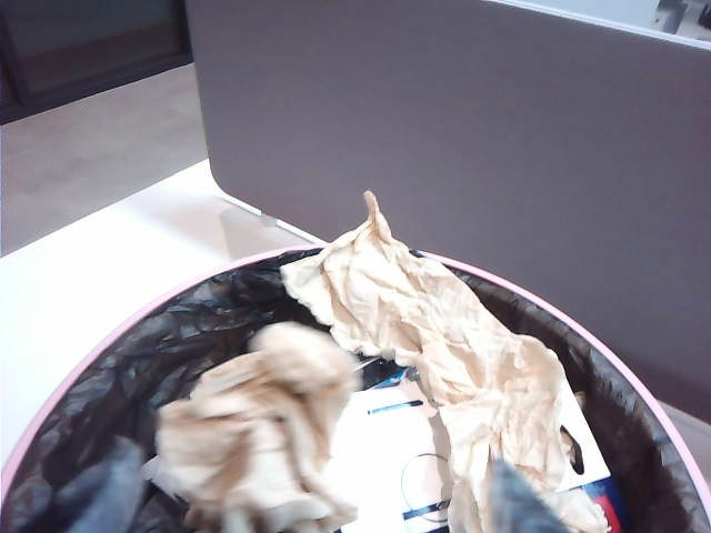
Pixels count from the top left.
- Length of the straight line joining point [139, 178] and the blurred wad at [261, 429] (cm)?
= 216.4
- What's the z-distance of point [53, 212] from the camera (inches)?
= 73.5
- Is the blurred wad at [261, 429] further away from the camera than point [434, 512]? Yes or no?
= No
